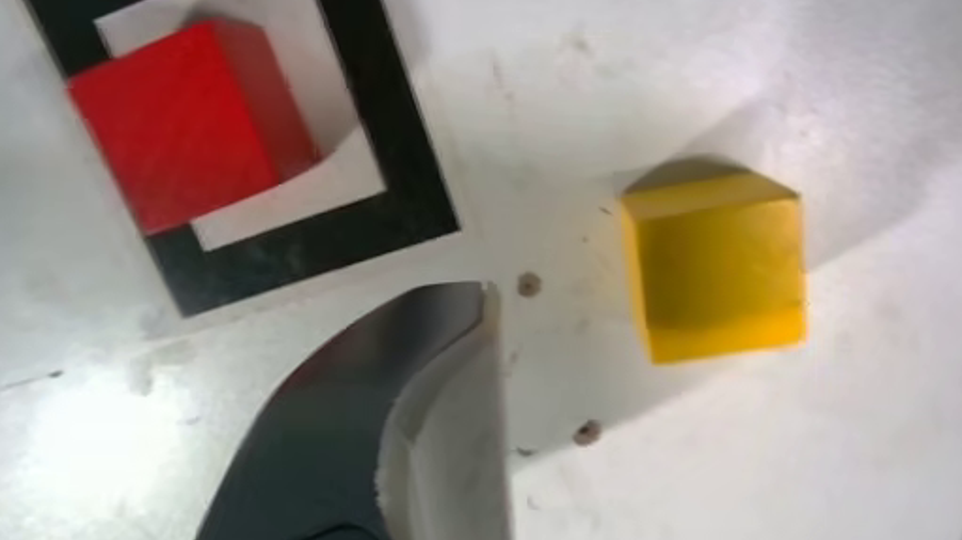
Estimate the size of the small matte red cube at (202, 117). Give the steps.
True size ≈ 5.1 cm
Opposite edges: (105, 162), (283, 81)
Apparent size = √((283 − 105)² + (162 − 81)²) = 196 px
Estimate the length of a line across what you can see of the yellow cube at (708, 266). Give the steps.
True size ≈ 4.2 cm
Opposite edges: (631, 279), (802, 252)
Apparent size = √((802 − 631)² + (279 − 252)²) = 173 px
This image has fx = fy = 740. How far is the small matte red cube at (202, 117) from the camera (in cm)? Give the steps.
Distance = focal length × true size / apparent size = 740 × 5.1 / 196 = 19.3 cm
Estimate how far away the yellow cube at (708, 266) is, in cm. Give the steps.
Distance = focal length × true size / apparent size = 740 × 4.2 / 173 = 18.0 cm
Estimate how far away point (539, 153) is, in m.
0.212
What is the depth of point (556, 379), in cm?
23.9
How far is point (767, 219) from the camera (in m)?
0.176
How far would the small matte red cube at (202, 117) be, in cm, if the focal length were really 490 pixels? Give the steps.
Distance = focal length × true size / apparent size = 490 × 5.1 / 196 = 12.8 cm
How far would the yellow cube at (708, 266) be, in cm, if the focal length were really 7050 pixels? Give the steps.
Distance = focal length × true size / apparent size = 7050 × 4.2 / 173 = 171.2 cm
